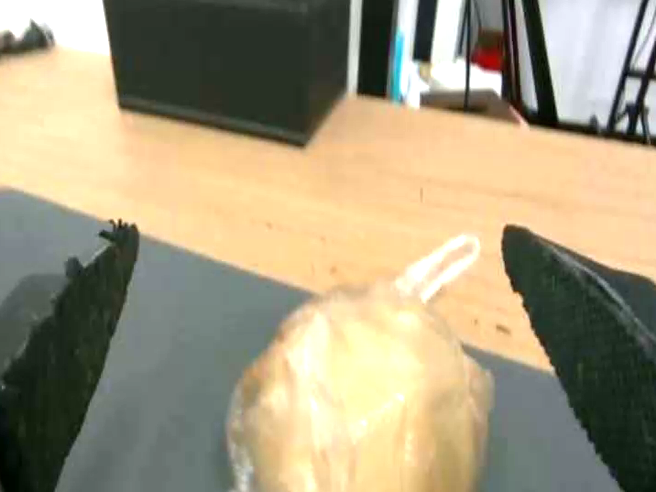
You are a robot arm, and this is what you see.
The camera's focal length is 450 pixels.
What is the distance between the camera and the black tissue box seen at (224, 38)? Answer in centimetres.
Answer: 36.1 centimeters
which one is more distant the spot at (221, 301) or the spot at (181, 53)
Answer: the spot at (181, 53)
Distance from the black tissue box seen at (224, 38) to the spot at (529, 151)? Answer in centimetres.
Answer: 25.0 centimeters
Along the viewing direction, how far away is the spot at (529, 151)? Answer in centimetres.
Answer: 35.4 centimeters
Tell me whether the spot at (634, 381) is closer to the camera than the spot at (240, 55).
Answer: yes
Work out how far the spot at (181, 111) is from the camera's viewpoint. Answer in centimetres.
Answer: 38.9 centimeters
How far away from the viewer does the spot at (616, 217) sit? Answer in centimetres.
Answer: 29.1 centimeters
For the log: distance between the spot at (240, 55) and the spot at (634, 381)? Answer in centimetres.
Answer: 33.4 centimeters
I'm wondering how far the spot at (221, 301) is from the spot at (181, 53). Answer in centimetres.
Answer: 22.5 centimeters
